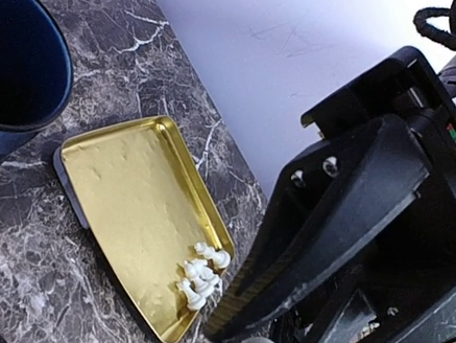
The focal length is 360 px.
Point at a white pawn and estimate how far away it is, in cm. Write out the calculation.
Pixel: (194, 300)
Opposite edges: (179, 282), (200, 308)
Size in the image = sqrt((200 - 179)^2 + (308 - 282)^2) = 33 px
Actual size ≈ 2.9 cm
Distance = focal length * actual size / size in the image = 360 * 2.9 / 33 = 31.6 cm
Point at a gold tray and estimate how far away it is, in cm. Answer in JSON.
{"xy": [144, 200], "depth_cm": 30.8}
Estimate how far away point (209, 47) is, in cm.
58.7
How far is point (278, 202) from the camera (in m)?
0.13
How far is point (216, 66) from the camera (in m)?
0.60
